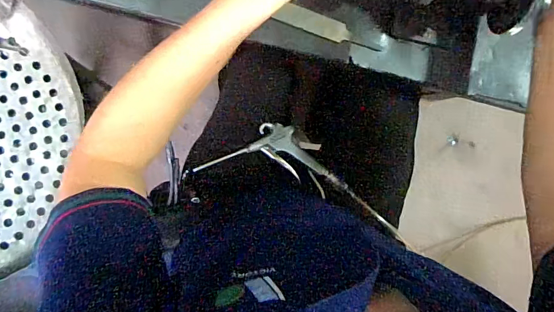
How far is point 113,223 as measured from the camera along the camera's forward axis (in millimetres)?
496

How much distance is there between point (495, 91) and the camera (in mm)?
520

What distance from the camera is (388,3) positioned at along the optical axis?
481 mm

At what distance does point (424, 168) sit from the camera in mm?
1234

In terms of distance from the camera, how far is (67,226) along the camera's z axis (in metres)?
0.456

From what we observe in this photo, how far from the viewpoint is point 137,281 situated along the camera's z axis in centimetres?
50.8

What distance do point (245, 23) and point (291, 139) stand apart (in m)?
0.319

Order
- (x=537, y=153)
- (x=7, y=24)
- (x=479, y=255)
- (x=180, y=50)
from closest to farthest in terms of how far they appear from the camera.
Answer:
(x=180, y=50) → (x=537, y=153) → (x=7, y=24) → (x=479, y=255)

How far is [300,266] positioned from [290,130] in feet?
0.692

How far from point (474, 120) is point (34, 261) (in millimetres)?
1121

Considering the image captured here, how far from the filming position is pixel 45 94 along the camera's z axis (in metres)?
0.490

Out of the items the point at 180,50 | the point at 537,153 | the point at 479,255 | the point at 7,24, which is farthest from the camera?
the point at 479,255

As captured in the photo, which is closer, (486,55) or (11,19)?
(11,19)

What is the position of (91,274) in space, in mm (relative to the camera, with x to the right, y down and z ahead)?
(-230, 147, 477)

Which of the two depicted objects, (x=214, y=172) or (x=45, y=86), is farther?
(x=214, y=172)

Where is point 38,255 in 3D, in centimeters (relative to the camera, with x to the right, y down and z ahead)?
(-26.8, 11.2, 43.3)

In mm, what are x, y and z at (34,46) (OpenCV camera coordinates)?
(-300, -135, 477)

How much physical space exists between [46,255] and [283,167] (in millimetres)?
334

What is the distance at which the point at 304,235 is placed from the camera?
58.9 centimetres

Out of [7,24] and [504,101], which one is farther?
[504,101]

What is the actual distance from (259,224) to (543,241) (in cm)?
35.6

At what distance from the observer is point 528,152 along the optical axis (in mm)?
428

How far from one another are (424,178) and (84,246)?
1.045 meters
